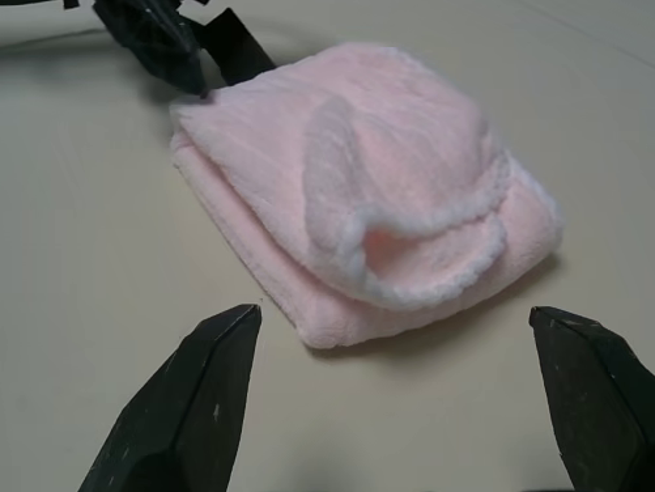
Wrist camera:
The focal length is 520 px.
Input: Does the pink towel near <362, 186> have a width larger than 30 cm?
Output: no
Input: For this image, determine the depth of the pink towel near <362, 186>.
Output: 199 mm
